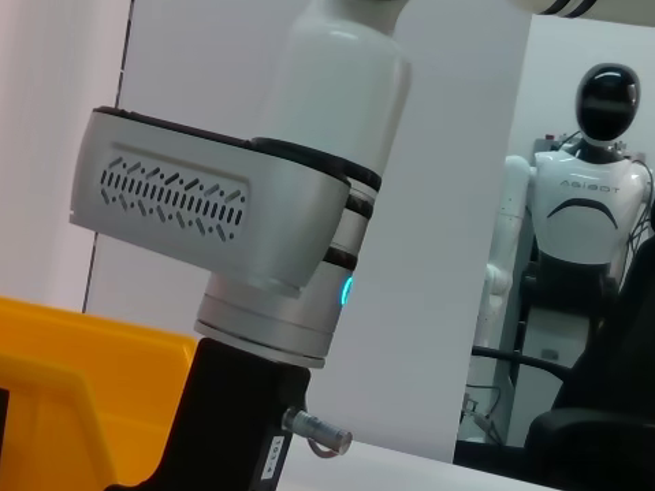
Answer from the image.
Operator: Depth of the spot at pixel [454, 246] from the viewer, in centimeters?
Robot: Approximately 80.3cm
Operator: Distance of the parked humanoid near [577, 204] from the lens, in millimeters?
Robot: Approximately 2179mm
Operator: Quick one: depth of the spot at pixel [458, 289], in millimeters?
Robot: Approximately 804mm
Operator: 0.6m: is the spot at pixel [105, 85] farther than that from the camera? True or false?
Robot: True
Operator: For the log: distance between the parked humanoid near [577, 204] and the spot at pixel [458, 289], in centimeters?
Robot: Approximately 147.9cm
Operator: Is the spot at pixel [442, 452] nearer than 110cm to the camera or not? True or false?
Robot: True
